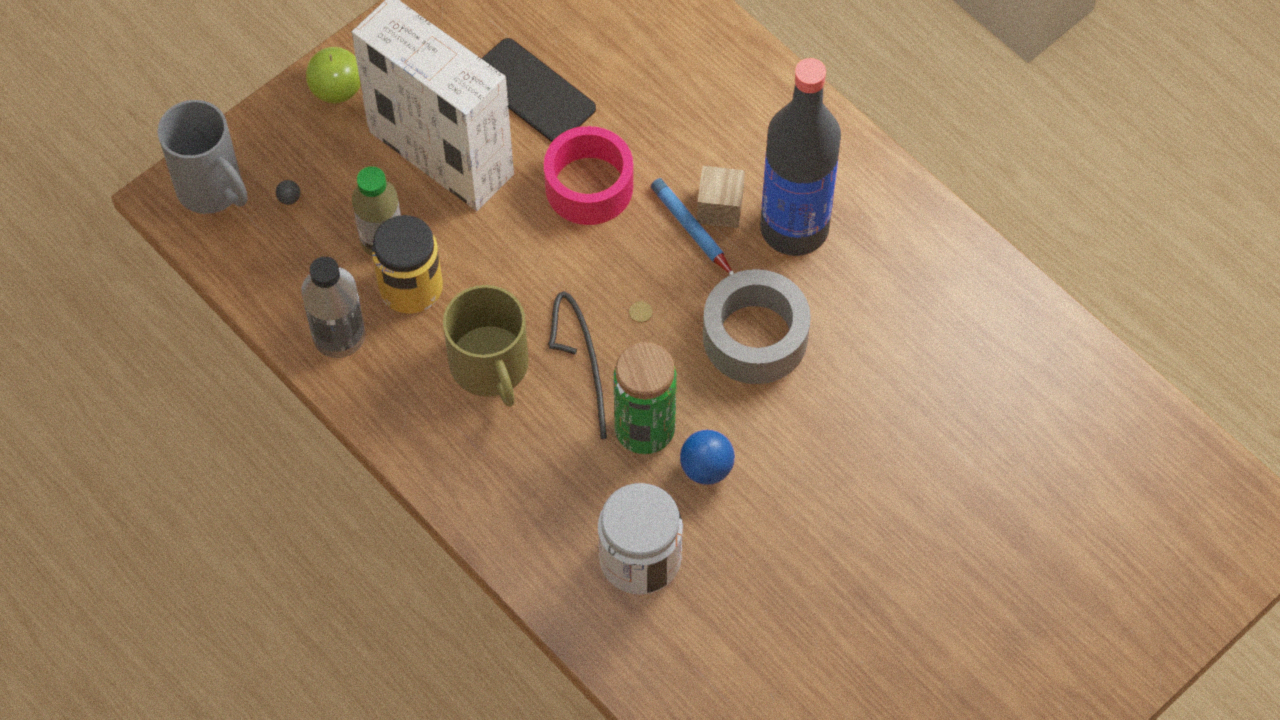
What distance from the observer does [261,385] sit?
3.615 m

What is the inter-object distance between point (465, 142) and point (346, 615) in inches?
38.54

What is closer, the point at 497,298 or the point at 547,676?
the point at 497,298

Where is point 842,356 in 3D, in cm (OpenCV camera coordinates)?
(21.5, -0.4, 272.5)

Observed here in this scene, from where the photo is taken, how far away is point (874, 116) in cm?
382.2

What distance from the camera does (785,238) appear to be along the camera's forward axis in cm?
275.3

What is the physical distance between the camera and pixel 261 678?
11.198 feet

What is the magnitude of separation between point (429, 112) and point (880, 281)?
51.7cm

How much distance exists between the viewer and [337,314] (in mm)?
2643

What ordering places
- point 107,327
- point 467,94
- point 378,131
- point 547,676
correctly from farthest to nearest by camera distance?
point 107,327 > point 547,676 > point 378,131 > point 467,94

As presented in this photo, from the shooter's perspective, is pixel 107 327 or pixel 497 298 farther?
pixel 107 327

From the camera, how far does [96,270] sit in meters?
3.702

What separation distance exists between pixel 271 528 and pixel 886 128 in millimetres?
1087

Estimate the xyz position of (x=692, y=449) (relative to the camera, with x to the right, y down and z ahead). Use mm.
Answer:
(54, 91, 2617)

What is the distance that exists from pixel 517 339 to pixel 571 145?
0.281 metres

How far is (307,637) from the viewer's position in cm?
344.0

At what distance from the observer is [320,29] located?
3.896 m

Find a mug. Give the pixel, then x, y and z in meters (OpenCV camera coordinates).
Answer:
(201, 157), at (-0.464, -0.214, 2.709)
